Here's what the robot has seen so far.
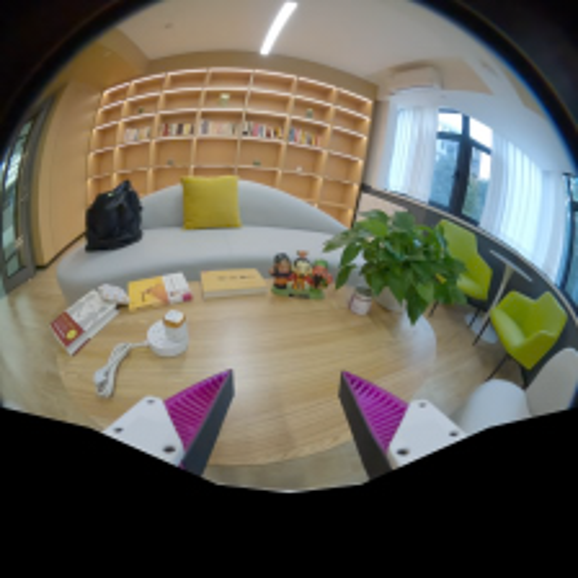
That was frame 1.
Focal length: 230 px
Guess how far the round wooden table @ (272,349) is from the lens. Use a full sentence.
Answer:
The distance from the camera to the round wooden table @ (272,349) is 0.51 m.
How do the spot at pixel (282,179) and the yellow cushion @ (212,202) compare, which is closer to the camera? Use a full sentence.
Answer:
Checking the spot at pixel (282,179) against the yellow cushion @ (212,202), the one with less depth is the yellow cushion @ (212,202).
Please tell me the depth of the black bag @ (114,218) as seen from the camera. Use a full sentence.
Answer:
From the lens, the black bag @ (114,218) is about 0.84 m away.
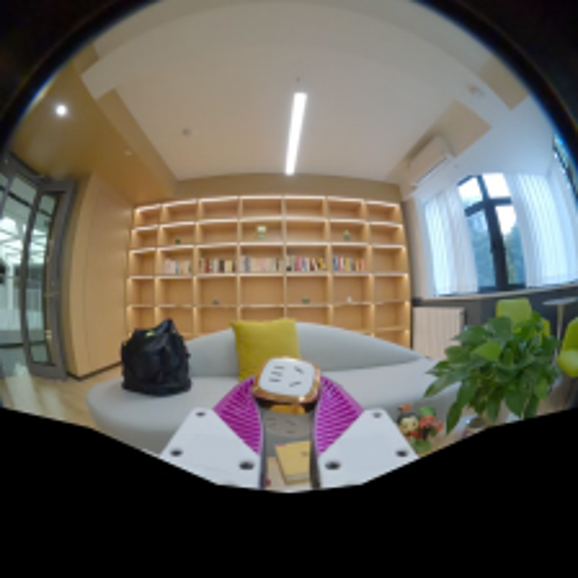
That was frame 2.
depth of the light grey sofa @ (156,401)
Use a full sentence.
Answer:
In this image, the depth of the light grey sofa @ (156,401) is roughly 0.76 m.
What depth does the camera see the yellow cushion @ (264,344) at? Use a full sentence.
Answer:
The picture puts the yellow cushion @ (264,344) at a depth of 1.26 m.
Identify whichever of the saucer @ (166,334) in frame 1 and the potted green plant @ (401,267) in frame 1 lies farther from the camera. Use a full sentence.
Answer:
Ranking the saucer @ (166,334) in frame 1 and the potted green plant @ (401,267) in frame 1 by depth, the farther comes out as the potted green plant.
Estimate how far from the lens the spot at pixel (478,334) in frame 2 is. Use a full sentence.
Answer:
The distance from the camera to the spot at pixel (478,334) in frame 2 comes out to 0.42 m.
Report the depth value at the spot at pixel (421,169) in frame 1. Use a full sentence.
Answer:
The distance from the camera to the spot at pixel (421,169) in frame 1 is 2.21 m.
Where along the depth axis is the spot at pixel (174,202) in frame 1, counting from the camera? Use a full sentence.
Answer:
Along the camera's viewing axis, the spot at pixel (174,202) in frame 1 is 1.30 m out.
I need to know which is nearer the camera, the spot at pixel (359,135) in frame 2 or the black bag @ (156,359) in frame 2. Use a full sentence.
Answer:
Between the spot at pixel (359,135) in frame 2 and the black bag @ (156,359) in frame 2, the one more in the foreground is the black bag @ (156,359) in frame 2.
